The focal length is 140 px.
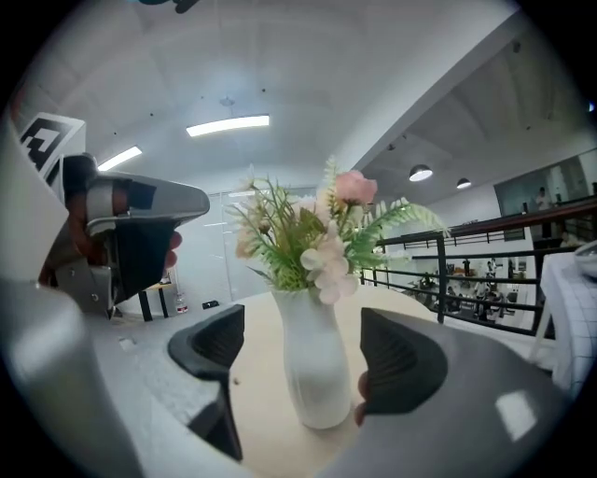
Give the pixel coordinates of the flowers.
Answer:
[312,229]

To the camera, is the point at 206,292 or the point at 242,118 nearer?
the point at 242,118

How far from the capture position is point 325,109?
7.022 ft

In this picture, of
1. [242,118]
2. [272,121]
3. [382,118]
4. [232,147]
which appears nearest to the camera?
[382,118]

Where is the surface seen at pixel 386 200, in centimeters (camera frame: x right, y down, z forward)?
(385.0, -169.8, 554.6)

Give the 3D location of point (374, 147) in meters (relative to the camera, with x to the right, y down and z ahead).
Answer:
(0.953, -1.167, 1.484)

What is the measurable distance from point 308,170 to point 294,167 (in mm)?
330

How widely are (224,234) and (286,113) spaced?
265.7 centimetres

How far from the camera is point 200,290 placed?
93.01 inches

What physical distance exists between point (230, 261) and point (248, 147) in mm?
2511

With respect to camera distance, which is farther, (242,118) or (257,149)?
(257,149)

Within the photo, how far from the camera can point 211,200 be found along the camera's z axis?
2571 millimetres

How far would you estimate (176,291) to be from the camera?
84.67 inches

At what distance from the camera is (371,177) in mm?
4984

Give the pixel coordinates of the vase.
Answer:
(312, 363)

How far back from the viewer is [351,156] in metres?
1.95

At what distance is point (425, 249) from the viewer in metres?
5.76

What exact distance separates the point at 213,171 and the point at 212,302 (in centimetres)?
275.0

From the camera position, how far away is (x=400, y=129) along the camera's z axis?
3.685ft
